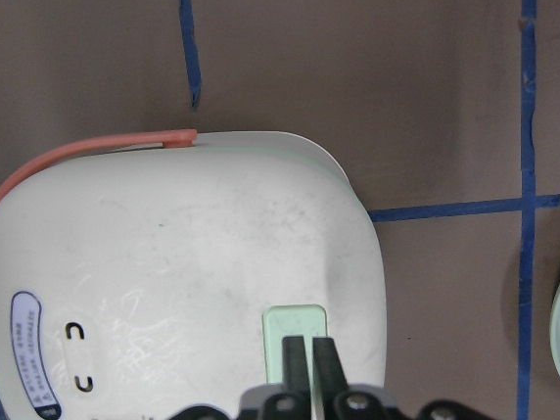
Of the button at 296,324 and the spot at pixel 425,50, which one is farther from the camera?
(A) the spot at pixel 425,50
(B) the button at 296,324
A
Give the depth of the spot at pixel 297,300 relative to the camera.
(A) 7.1 in
(B) 14.2 in
(C) 3.6 in
(D) 1.8 in
A
The spot at pixel 443,76 closer than the spot at pixel 180,324?
(A) No
(B) Yes
A
